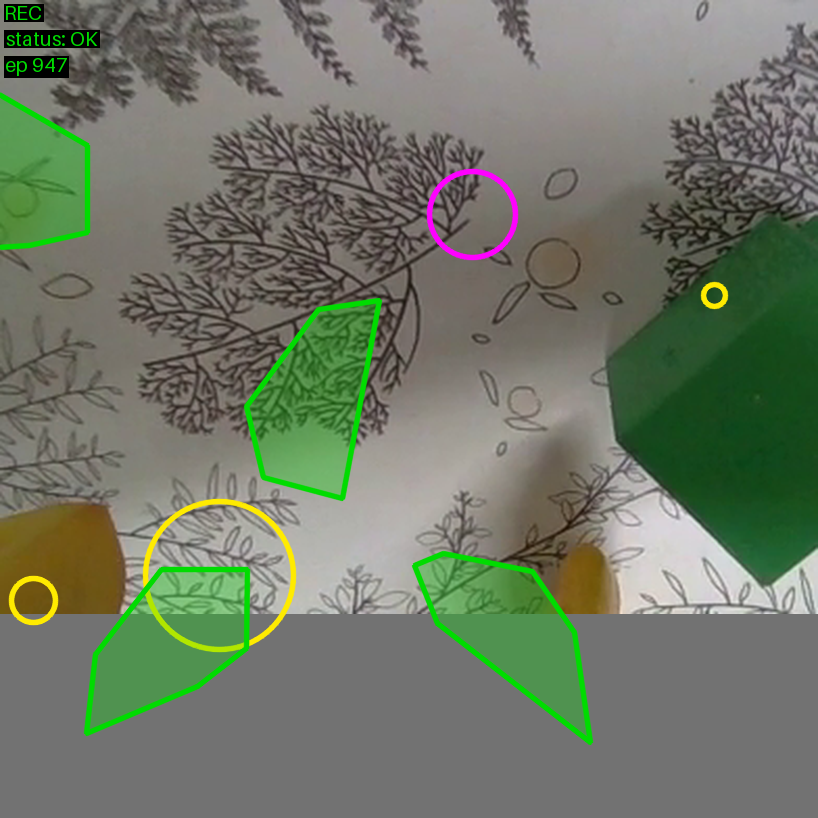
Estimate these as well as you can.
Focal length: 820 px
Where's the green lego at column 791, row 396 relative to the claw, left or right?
Right
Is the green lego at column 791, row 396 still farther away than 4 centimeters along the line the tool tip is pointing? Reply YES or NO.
NO
